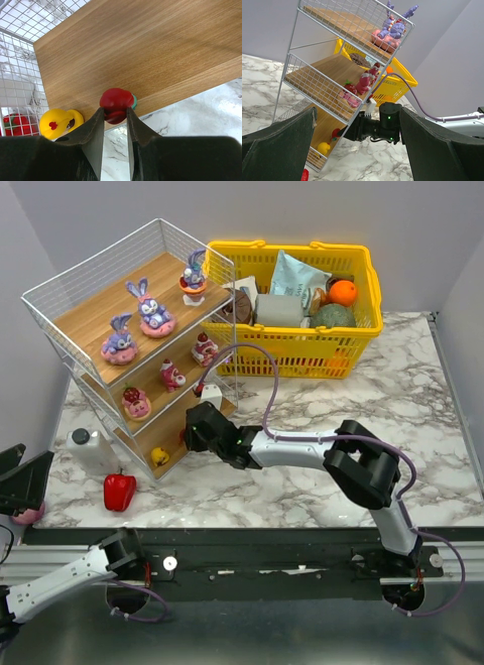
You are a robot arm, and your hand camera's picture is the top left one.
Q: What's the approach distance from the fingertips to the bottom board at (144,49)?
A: 3.2 inches
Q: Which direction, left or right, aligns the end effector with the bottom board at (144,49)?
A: right
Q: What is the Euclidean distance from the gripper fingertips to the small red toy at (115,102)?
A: 0.4 inches
